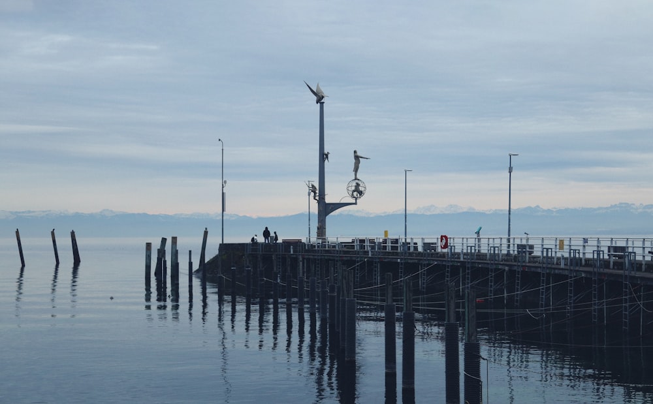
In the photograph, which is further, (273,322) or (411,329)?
(273,322)

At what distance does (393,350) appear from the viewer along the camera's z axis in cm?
3353

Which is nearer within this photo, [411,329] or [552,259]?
[411,329]

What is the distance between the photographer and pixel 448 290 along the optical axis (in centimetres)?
2522

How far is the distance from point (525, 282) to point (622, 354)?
1450cm

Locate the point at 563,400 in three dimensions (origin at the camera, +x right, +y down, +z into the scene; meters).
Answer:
(8.77, 7.33, 30.19)

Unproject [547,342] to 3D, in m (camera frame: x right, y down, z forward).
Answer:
(11.43, 7.26, 42.28)

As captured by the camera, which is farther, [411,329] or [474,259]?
[474,259]

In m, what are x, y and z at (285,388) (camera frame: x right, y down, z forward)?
(-1.72, 7.70, 33.81)

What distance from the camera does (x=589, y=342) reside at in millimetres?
41250

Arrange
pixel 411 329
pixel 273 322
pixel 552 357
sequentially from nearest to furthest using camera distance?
pixel 411 329 < pixel 552 357 < pixel 273 322

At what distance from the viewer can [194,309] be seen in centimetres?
6469

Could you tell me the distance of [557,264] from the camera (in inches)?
1796

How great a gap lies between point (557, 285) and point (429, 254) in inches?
484

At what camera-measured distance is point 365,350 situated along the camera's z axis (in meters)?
41.6

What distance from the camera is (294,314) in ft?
193

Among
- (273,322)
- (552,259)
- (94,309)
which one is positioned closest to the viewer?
(552,259)

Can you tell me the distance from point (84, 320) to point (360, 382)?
3015 centimetres

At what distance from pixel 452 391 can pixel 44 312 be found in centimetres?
4489

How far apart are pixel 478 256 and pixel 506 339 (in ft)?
39.6

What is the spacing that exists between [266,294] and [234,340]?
32.0 meters

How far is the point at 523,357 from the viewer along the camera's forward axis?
126 ft

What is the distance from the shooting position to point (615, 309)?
4294 centimetres
